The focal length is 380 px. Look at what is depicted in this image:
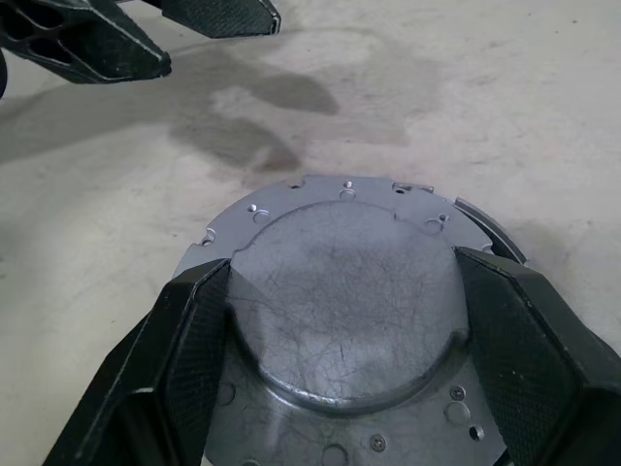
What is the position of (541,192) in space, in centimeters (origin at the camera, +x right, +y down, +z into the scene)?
(9.0, -1.5, 14.4)

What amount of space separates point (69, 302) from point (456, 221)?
0.428 feet

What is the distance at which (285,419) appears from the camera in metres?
0.081

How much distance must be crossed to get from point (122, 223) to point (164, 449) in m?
0.112

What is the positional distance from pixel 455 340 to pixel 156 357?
65 mm

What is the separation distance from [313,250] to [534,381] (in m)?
0.057

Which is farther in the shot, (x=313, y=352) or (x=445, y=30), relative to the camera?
(x=445, y=30)

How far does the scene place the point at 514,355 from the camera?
7.0cm

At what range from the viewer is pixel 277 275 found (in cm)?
10.0

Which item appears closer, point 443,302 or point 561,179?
point 443,302

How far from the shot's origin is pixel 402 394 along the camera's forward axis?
0.266 feet

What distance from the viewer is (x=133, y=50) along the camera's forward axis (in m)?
0.092

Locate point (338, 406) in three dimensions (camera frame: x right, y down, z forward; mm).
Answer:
(7, 36, 80)

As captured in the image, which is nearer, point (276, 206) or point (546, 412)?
point (546, 412)

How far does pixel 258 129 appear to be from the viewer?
0.595 feet

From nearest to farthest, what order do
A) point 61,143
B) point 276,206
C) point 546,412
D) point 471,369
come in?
point 546,412, point 471,369, point 276,206, point 61,143

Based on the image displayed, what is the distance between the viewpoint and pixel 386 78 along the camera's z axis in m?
0.196

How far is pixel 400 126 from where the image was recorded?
6.89 inches

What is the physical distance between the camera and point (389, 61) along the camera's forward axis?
204 millimetres

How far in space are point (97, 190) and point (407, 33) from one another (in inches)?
7.21

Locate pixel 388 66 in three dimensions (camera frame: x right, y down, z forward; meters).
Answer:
(0.044, -0.088, 0.201)

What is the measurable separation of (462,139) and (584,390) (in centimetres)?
13.1

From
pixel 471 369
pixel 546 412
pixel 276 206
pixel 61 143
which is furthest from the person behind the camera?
pixel 61 143
